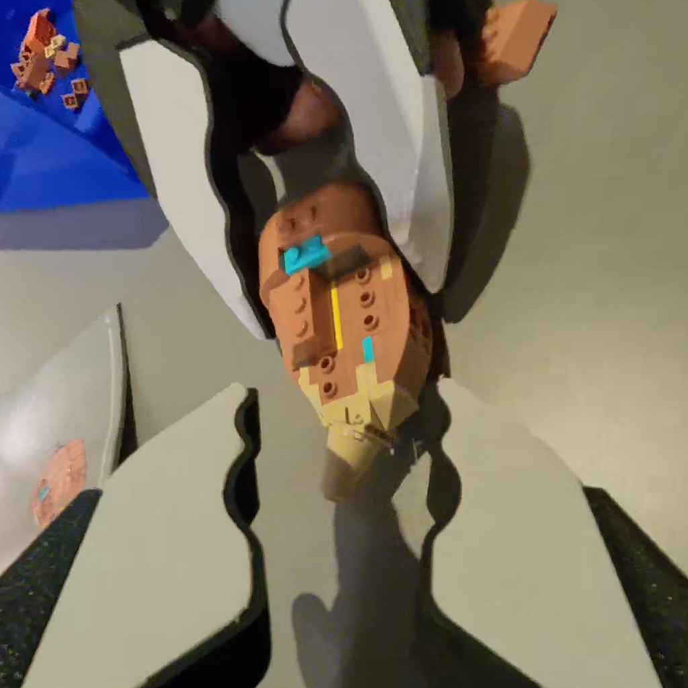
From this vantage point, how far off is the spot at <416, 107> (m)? The depth is 0.149 m.
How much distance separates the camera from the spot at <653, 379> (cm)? I'd estimate 13.9 cm.
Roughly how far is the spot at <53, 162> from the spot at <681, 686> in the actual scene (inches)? Around 12.8 in, point to point.
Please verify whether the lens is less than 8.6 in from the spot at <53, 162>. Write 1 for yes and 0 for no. 0
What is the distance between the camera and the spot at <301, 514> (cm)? Looks like 17.5 cm.
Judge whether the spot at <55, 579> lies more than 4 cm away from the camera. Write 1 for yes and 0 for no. 1
